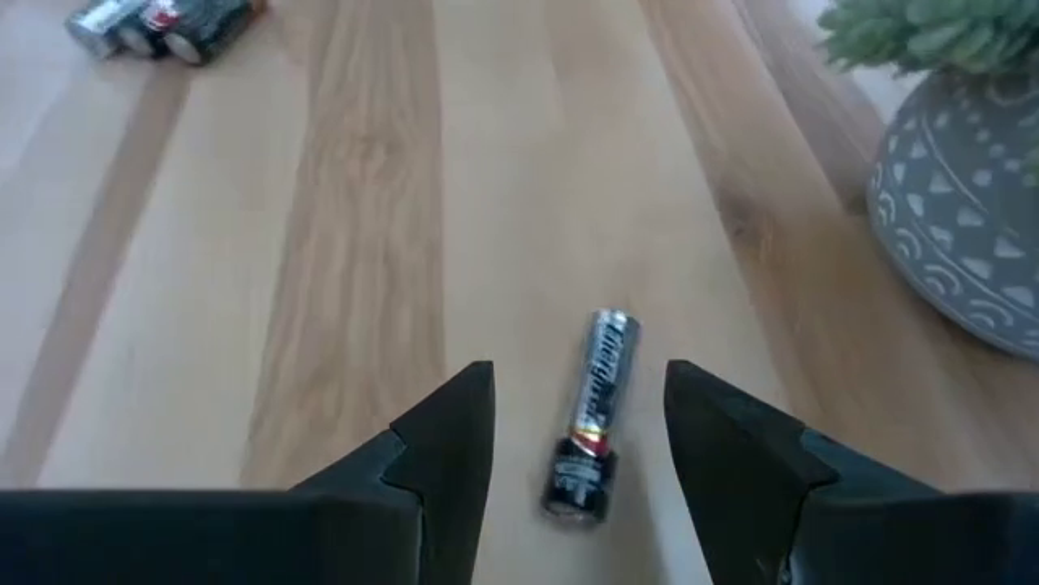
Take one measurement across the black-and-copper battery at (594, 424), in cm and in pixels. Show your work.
True size ≈ 5.0 cm
Edge pixels: (570, 521), (624, 312)
Apparent size = √((624 - 570)² + (521 - 312)²) = 216 px
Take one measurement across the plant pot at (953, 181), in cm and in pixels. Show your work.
True size ≈ 6.1 cm
Edge pixels: (952, 75), (952, 319)
Apparent size = 319 - 75 = 244 px
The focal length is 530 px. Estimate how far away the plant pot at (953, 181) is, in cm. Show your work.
Distance = focal length × true size / apparent size = 530 × 6.1 / 244 = 13.2 cm
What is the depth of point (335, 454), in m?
0.12
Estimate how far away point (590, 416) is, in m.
0.12
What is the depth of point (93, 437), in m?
0.12
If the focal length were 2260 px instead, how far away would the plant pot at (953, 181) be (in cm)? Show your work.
Distance = focal length × true size / apparent size = 2260 × 6.1 / 244 = 56.5 cm
